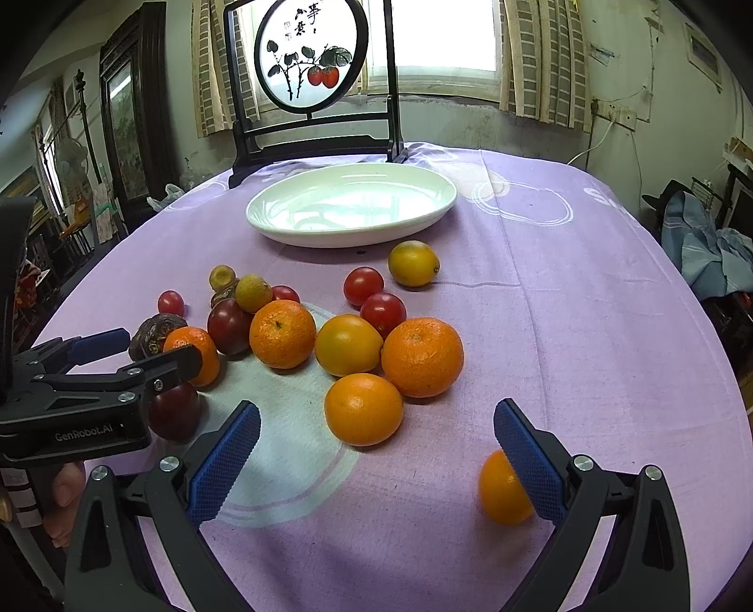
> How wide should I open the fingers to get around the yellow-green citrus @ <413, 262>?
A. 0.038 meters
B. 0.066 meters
A
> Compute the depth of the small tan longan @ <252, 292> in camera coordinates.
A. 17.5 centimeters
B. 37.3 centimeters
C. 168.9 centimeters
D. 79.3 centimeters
A
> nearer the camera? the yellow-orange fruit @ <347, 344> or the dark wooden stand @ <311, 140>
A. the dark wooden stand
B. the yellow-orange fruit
B
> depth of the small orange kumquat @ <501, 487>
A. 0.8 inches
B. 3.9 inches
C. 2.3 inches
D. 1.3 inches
B
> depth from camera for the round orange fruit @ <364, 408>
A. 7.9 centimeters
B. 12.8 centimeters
B
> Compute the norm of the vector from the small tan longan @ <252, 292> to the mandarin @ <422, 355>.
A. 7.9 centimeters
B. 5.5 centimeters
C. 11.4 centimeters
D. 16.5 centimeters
C
